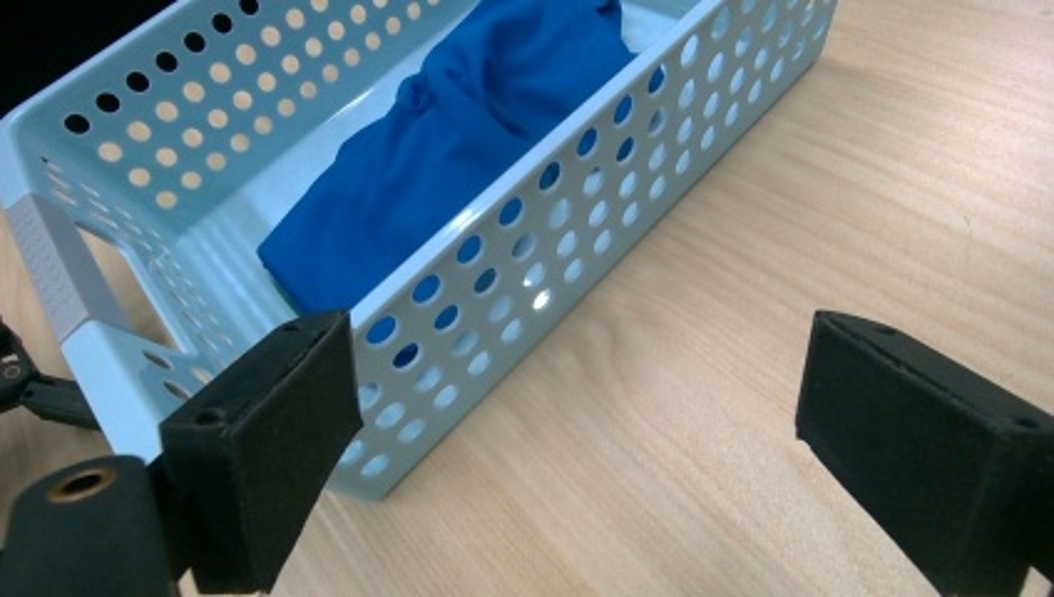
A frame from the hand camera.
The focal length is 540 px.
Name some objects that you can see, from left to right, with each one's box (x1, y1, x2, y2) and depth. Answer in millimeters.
light blue plastic basket: [0, 0, 835, 497]; 258 mm
blue cloth: [259, 0, 631, 313]; 229 mm

